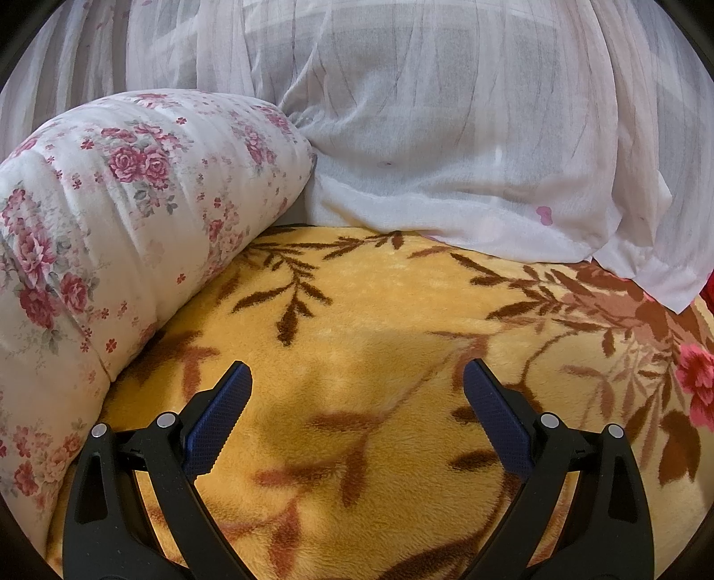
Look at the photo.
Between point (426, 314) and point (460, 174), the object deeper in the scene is point (460, 174).
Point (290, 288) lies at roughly 30 cm from the camera.
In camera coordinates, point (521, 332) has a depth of 23 cm.
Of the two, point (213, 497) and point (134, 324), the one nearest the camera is point (213, 497).
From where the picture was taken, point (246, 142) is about 26 cm away.
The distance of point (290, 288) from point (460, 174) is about 29 cm.
